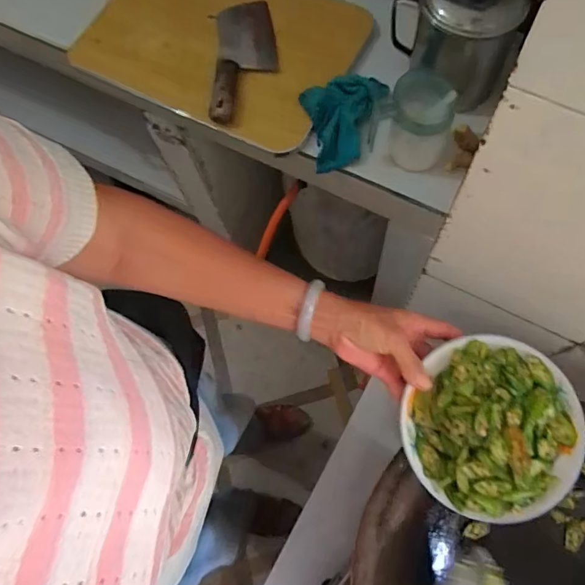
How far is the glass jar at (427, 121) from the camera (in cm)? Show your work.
Endpoints: (425, 69), (419, 172)
Real size ≈ 13.5 cm
Apparent size = sqrt((425 - 419)^2 + (172 - 69)^2) = 103 px
Focal length ≈ 460 px
Distance from the camera = focal length * real size / apparent size = 460 * 13.5 / 103 = 60.3 cm
